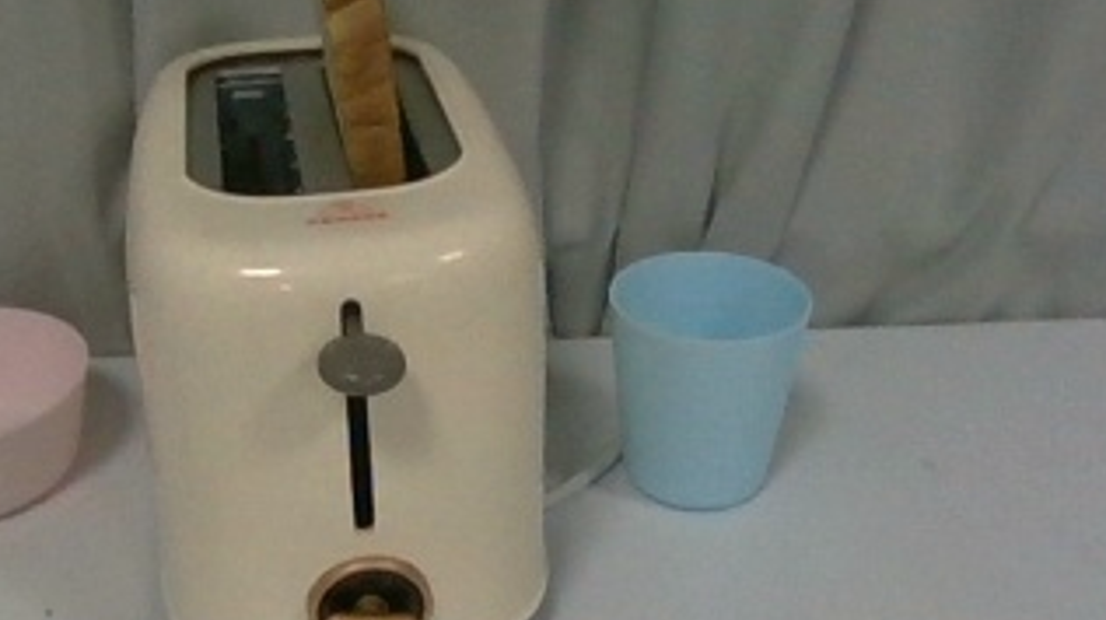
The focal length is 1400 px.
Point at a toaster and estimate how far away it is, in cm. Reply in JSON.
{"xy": [344, 345], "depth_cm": 39.0}
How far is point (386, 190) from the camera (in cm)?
43.1
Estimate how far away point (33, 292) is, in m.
0.636
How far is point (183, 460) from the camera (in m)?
0.430
